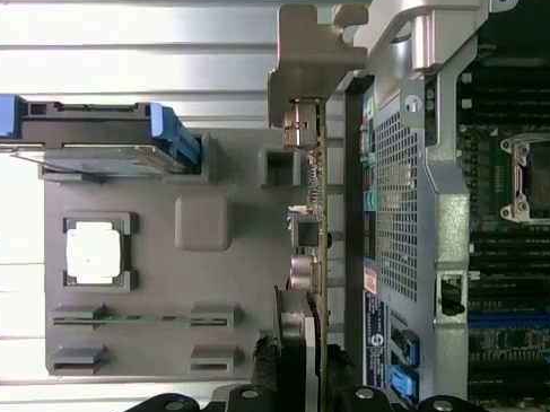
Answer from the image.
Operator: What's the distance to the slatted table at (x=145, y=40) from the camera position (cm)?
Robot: 38.1
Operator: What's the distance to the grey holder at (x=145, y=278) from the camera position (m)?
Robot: 0.371
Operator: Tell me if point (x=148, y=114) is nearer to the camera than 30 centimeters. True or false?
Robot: true
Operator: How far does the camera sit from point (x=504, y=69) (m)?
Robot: 0.365
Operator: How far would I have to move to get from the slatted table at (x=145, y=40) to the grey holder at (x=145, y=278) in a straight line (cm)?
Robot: 20.1
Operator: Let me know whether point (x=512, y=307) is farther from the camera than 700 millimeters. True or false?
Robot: false
